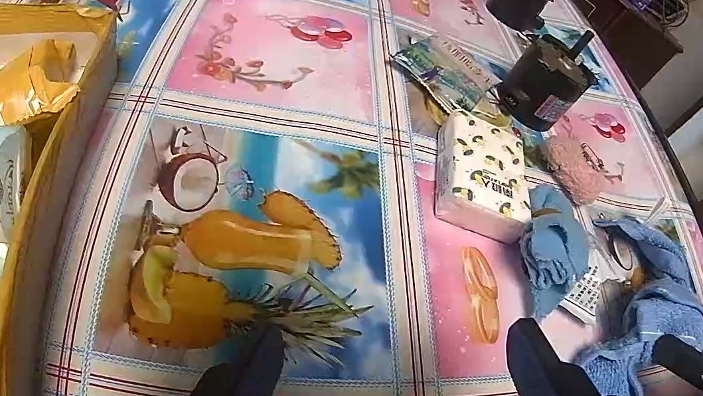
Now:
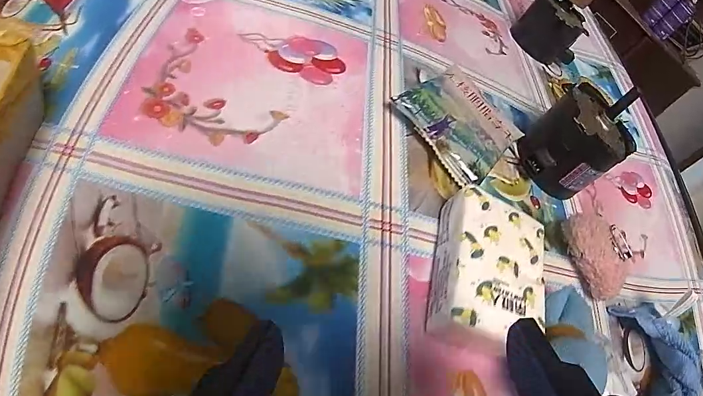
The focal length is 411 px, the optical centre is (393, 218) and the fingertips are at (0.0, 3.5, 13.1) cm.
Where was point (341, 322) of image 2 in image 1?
[369, 205]
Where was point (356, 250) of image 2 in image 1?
[375, 157]
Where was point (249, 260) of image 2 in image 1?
[295, 164]
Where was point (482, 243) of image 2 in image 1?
[471, 146]
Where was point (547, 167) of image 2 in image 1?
[521, 101]
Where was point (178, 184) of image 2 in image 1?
[235, 117]
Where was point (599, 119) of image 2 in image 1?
[561, 61]
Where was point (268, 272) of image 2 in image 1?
[310, 172]
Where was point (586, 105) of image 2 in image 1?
[550, 51]
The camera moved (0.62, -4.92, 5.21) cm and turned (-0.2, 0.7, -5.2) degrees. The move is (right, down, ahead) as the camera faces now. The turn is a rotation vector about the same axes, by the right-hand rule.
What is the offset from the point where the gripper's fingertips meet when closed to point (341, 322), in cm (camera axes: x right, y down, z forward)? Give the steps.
Match in image 1: (369, 205)
Lens distortion: small
Corrected for the turn = (369, 205) rotated by (0.2, -0.7, 5.2) degrees = (365, 201)
Shift in y = 201 - 322 = -121 px
Pixels from centre = 201 - 218 = -17 px
Depth = (focal length * move down - pixels from centre * move ahead) / shift = (411 * (-4.92) - (-17) * 5.21) / (-121) = (-2022.12 - (-88.57)) / (-121) = -1933.55 / (-121) = 16.0 cm
Right of the camera: about -2.1 cm
Down from the camera: about 4.2 cm
From the fingertips = (right, down, depth) - fingertips = (-2.1, 4.2, 16.0) - (0.0, 3.5, 13.1) = (-2.1, 0.7, 2.9) cm
Between the fingers? no
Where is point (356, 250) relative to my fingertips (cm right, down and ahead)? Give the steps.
Match in image 1: (375, 157)
Lens distortion: small
Corrected for the turn = (375, 157) rotated by (0.2, -0.7, 5.2) degrees = (376, 154)
Shift in y = 154 - 250 = -96 px
Pixels from centre = 154 - 218 = -64 px
Depth = (focal length * move down - pixels from centre * move ahead) / shift = (411 * (-4.92) - (-64) * 5.21) / (-96) = (-2022.12 - (-333.44)) / (-96) = -1688.68 / (-96) = 17.6 cm
Right of the camera = (x - centre x) * depth / focal length = (356 - 393) * 17.6 / 411 = -1.6 cm
Down from the camera = (y - centre y) * depth / focal length = (250 - 218) * 17.6 / 411 = 1.4 cm
From the fingertips = (right, down, depth) - fingertips = (-1.6, 1.4, 17.6) - (0.0, 3.5, 13.1) = (-1.6, -2.1, 4.5) cm
Between the fingers? no
